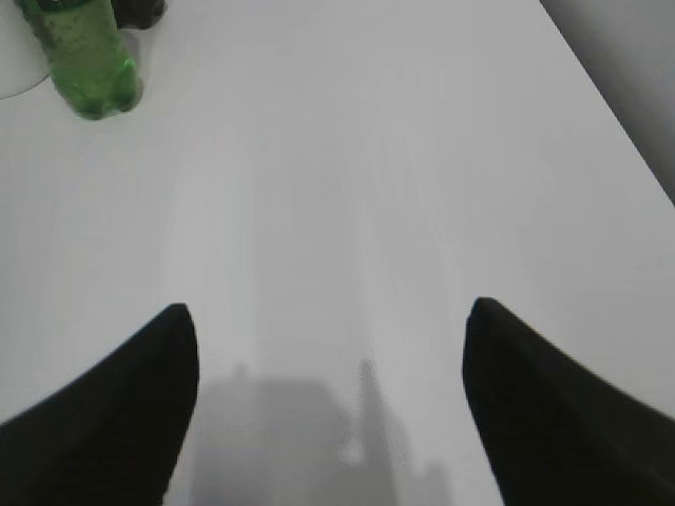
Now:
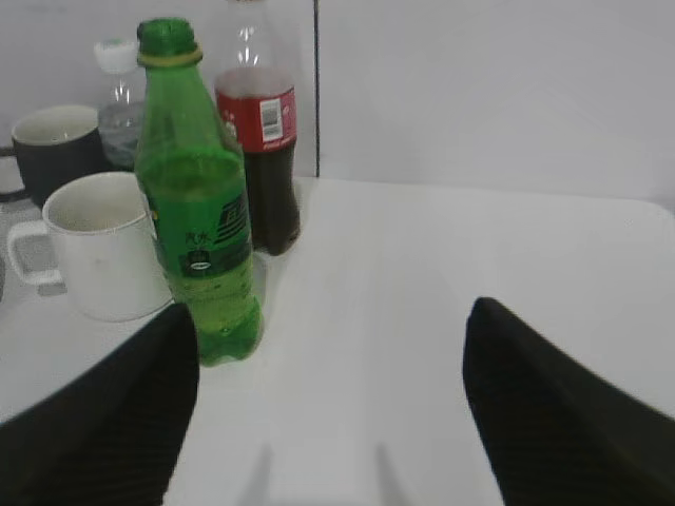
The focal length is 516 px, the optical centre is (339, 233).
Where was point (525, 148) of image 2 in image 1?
out of view
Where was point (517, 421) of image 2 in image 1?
on the gripper
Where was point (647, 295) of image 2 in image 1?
[474, 19]
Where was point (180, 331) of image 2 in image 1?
on the gripper
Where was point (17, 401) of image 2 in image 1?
out of view
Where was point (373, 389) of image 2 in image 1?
[248, 115]
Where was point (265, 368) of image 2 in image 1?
[150, 114]
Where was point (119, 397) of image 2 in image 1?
on the gripper
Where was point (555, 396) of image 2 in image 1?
on the gripper
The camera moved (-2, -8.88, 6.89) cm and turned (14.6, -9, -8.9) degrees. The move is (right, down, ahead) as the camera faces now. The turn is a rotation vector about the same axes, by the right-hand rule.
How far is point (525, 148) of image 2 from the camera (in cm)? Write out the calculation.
In image 1: out of view, so can't triangulate
Estimated depth ≈ 47.2 cm
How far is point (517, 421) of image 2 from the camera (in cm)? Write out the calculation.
In image 1: it moves with the camera, so can't triangulate
Estimated depth ≈ 9.2 cm
